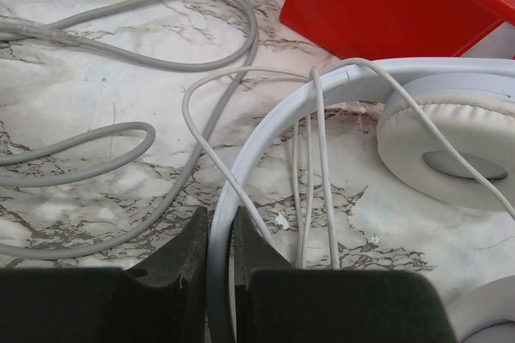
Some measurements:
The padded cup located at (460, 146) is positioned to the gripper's right.
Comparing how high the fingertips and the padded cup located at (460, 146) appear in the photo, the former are lower.
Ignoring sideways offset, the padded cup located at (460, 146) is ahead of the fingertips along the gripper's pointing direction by 13 millimeters.
